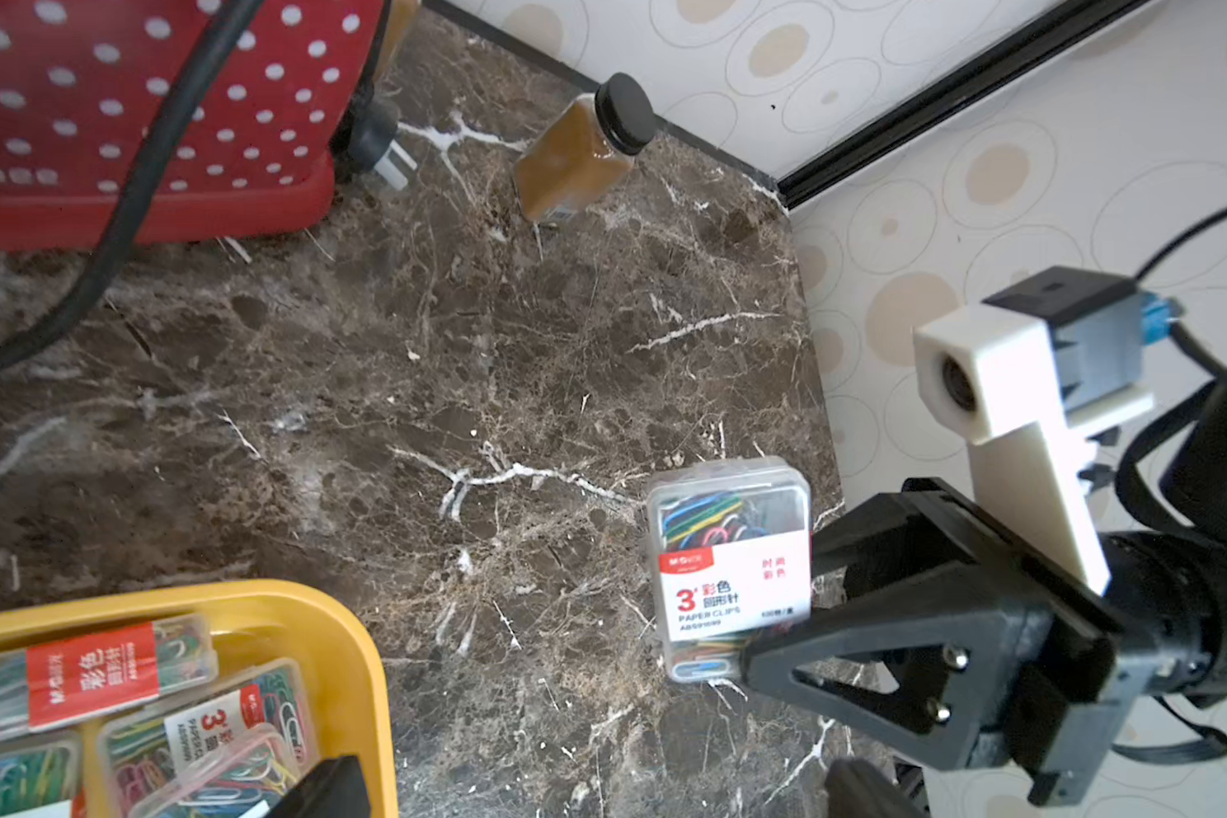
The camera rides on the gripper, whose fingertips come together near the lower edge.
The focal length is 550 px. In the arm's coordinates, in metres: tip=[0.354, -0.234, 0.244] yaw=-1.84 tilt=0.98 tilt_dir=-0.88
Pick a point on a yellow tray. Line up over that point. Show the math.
Yellow tray: pixel (344, 672)
Spot straight below the gripper: (293, 699)
Error right in the image ≈ 0.014 m
Error up in the image ≈ 0.010 m
Image right, in the arm's axes = (cos(yaw), sin(yaw)) = (cos(-1.84), sin(-1.84)) = (-0.266, -0.964)
Image up, in the arm's axes = (-sin(yaw), cos(yaw)) = (0.964, -0.266)
Move = error right * image right + error up * image up = 0.014 * (-0.266, -0.964) + 0.010 * (0.964, -0.266) = (0.006, -0.016) m
Goal = tip + move = (0.354, -0.234) + (0.006, -0.016) = (0.360, -0.250) m
Length of the move = sqrt(0.006^2 + (-0.016)^2) = 0.017 m
Lined up to begin with (within 0.02 m)? 0.017 < 0.02, so yes
